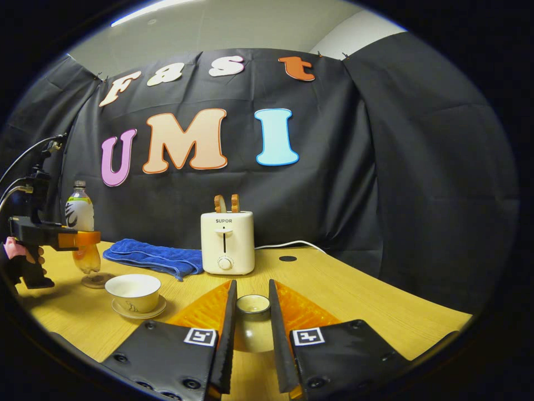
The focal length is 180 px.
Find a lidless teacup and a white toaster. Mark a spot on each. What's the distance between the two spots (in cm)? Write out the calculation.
Lidless teacup: at (135, 291), depth ≈ 21.3 cm
White toaster: at (226, 241), depth ≈ 42.0 cm
Difference across the image ≈ 14.0 cm
Depth difference = 42.0 - 21.3 = 20.7 cm
Total distance = √(difference across the image² + depth difference²) = √(14.0² + 20.7²) = 25.0 cm
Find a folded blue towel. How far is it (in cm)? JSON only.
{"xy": [151, 257], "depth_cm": 44.9}
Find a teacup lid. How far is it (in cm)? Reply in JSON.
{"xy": [254, 305], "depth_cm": 11.0}
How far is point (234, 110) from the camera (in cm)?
75.7
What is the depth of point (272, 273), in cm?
44.0
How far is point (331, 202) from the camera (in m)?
0.709
